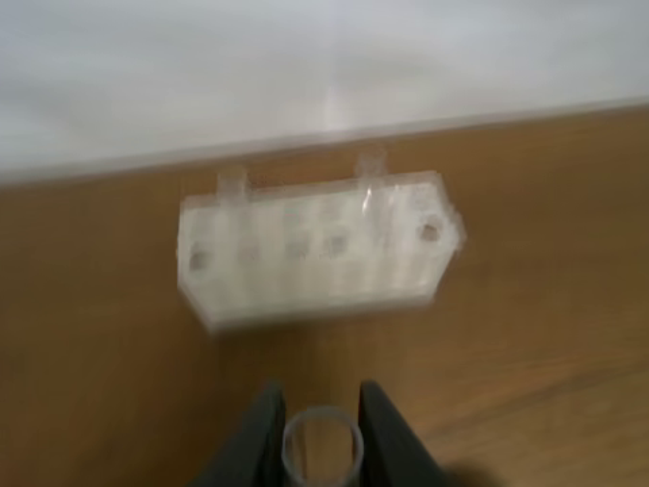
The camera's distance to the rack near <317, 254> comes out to 0.279 meters.
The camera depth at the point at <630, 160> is 0.436 meters.
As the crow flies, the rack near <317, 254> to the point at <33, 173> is 0.327 meters.
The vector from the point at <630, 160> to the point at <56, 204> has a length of 0.559 meters.
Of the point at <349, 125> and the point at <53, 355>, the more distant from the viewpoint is the point at <349, 125>.
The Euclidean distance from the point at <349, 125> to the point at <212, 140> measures 0.138 meters.
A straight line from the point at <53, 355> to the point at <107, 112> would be 0.211 meters long.
